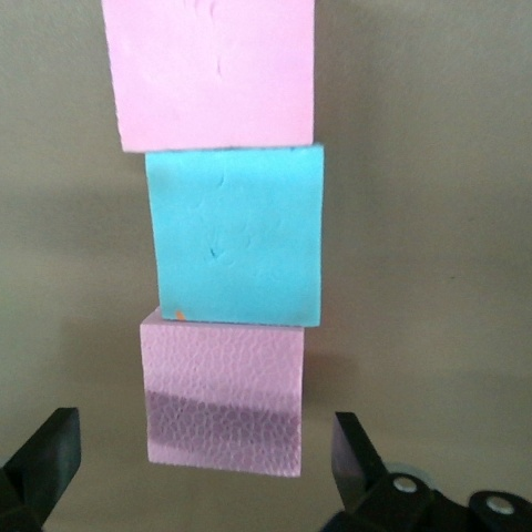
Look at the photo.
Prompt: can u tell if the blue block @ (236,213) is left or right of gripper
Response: right

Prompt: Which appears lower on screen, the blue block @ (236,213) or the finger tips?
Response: the finger tips

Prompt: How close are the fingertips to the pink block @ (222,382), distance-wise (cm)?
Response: 2.3

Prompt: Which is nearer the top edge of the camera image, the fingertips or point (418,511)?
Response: the fingertips

